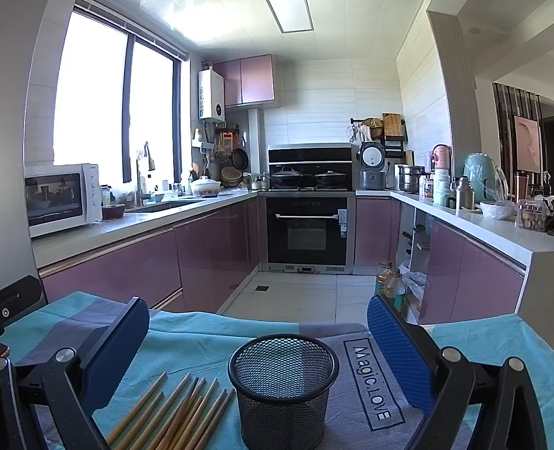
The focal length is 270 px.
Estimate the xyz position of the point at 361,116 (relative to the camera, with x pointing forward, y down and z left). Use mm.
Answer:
(2645, -1172, -932)

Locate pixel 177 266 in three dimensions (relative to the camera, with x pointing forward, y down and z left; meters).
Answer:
(1.218, 0.200, 0.473)

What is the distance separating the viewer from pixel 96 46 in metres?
1.193

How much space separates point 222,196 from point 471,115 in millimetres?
1936

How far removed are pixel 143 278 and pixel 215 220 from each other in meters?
0.754

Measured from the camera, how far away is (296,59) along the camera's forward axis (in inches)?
103.31

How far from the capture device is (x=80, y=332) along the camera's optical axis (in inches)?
12.56

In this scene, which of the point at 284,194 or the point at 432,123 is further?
the point at 284,194

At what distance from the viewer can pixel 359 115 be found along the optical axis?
2.650 metres

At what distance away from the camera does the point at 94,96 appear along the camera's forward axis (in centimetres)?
130.5

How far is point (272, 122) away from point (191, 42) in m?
1.274

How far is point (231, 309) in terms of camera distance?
1.871m

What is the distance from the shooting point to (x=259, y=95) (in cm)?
259.1

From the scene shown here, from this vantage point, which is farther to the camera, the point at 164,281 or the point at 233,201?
the point at 233,201

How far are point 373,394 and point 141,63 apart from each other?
7.998 feet

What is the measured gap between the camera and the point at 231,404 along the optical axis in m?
0.236

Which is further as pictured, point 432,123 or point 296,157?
point 296,157

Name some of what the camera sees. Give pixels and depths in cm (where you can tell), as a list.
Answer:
- oven (308, 228): 246.7 cm
- black mesh cup (284, 393)
